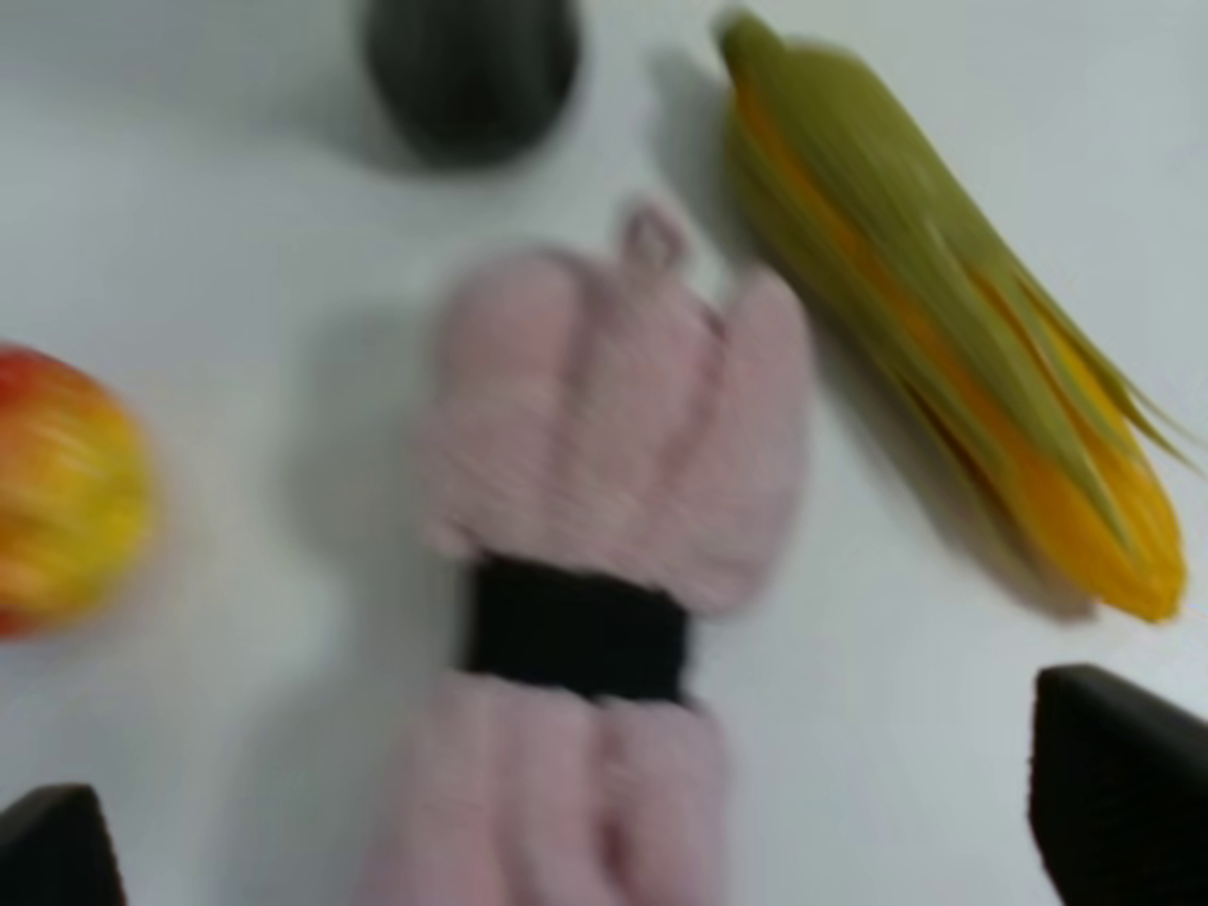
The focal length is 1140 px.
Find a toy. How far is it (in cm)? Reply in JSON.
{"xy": [837, 178], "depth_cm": 29.6}
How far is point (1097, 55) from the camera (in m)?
0.348
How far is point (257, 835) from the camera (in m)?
0.284
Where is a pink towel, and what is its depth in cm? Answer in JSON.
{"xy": [618, 425], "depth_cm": 25.7}
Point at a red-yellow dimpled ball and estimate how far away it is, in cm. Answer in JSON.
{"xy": [72, 461], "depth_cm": 25.6}
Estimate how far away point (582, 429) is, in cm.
25.7
